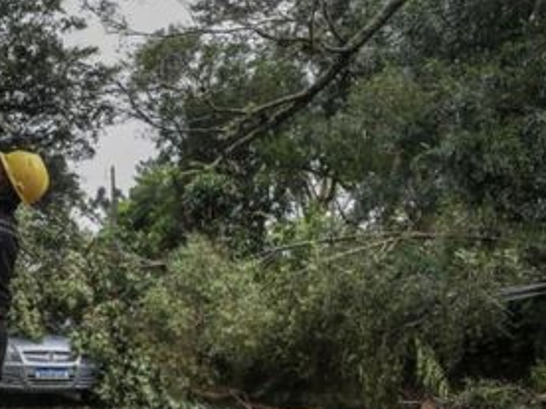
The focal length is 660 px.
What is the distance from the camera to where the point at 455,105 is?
36.9 feet

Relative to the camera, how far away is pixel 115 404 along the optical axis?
345 inches

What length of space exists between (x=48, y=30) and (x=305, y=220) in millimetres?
5911

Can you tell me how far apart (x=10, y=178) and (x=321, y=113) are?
12.9 metres

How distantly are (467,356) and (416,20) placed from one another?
6901mm

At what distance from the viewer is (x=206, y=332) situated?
367 inches

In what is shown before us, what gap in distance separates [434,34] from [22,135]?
924 centimetres

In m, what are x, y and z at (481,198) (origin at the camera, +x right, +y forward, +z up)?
(3.21, 11.13, 0.11)

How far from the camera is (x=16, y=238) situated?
12.8ft

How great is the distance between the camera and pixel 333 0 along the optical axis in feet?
59.9

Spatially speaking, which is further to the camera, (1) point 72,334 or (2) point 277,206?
(2) point 277,206

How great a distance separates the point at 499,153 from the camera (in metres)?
10.7

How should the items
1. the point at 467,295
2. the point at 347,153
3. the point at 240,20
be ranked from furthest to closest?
the point at 347,153, the point at 467,295, the point at 240,20

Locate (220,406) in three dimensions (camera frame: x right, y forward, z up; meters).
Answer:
(-0.81, 9.93, -2.98)

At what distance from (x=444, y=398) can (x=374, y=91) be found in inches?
380

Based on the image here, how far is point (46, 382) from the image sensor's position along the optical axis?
8307mm

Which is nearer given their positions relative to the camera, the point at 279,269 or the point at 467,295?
the point at 467,295

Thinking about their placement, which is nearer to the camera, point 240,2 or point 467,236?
point 467,236

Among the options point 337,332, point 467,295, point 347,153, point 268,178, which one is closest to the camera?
point 467,295

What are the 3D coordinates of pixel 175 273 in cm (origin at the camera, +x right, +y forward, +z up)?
(-149, 991, -104)

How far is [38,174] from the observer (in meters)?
3.97

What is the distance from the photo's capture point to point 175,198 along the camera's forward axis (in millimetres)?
19032

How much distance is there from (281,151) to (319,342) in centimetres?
1033
